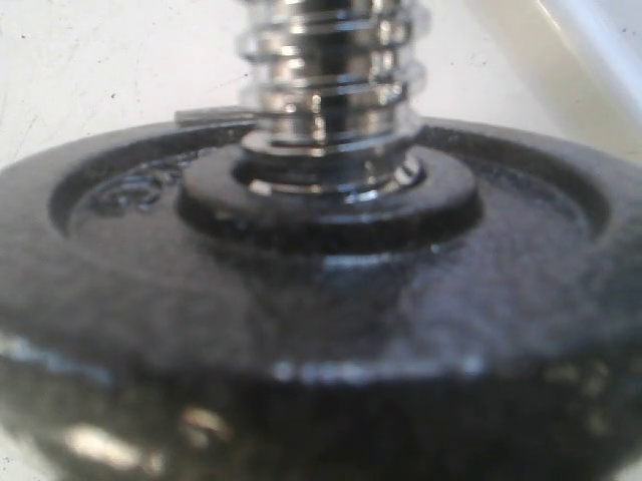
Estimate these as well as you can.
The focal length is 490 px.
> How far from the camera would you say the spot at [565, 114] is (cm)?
17.8 cm
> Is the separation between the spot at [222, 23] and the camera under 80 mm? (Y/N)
N
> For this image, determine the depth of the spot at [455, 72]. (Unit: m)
0.178 m
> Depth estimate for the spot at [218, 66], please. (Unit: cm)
17.4 cm
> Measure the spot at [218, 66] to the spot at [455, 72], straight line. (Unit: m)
0.085 m
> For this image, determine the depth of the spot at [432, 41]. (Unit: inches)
7.0 in
